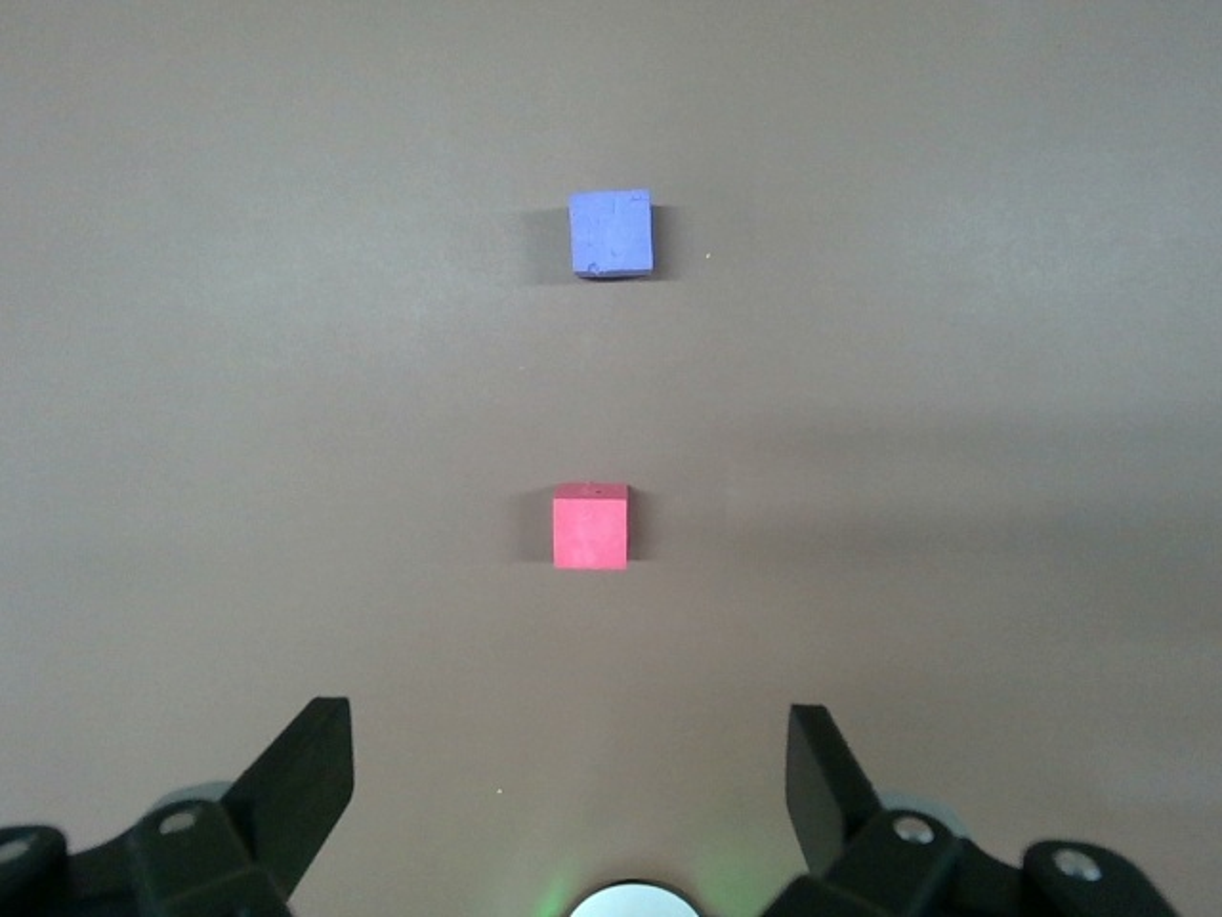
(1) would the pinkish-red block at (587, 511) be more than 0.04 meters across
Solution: yes
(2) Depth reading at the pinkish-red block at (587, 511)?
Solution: Somewhere near 0.604 meters.
